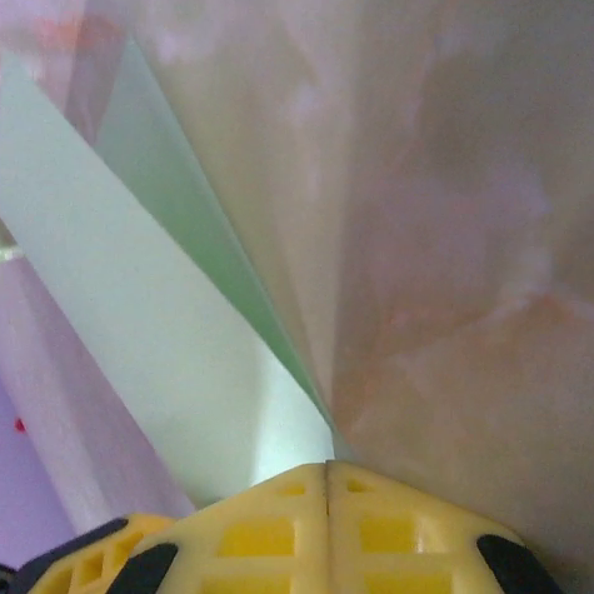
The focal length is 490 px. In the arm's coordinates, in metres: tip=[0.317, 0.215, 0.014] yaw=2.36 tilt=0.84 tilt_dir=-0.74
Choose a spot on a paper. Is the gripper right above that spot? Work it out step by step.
Paper: pixel (126, 305)
Going straight down, the gripper lands at: (336, 477)
Offset right in the picture ≈ -0.087 m
Offset up in the picture ≈ 0.007 m
Picture right, in the arm's axes = (cos(yaw), sin(yaw)) = (cos(2.36), sin(2.36)) = (-0.710, 0.704)
Picture up, in the arm's axes = (-sin(yaw), cos(yaw)) = (-0.704, -0.710)
Move = offset right · picture right + offset up · picture up = -0.087 · (-0.710, 0.704) + 0.007 · (-0.704, -0.710) = (0.057, -0.066) m
Goal = tip + move = (0.317, 0.215) + (0.057, -0.066) = (0.374, 0.149) m
Length of the move = √(0.057² + (-0.066)²) = 0.087 m
Lined up (within 0.02 m)? 0.087 ≥ 0.02, so no
